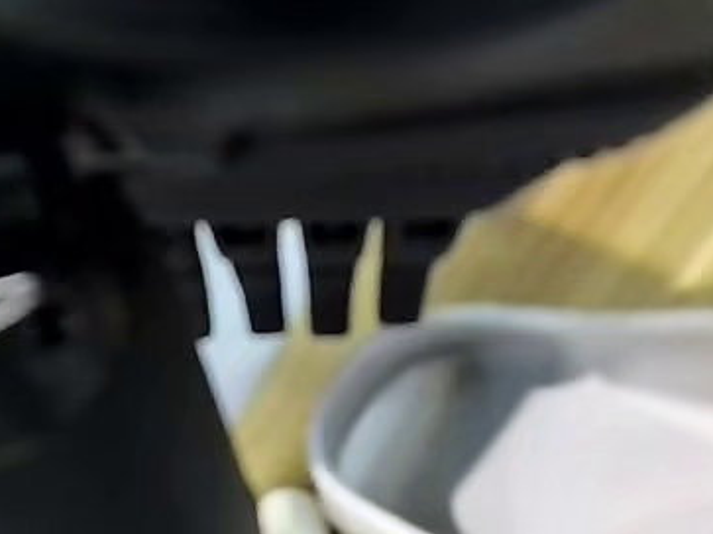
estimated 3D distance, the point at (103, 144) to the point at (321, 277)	77 mm
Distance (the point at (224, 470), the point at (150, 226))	31 mm
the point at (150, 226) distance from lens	63 mm
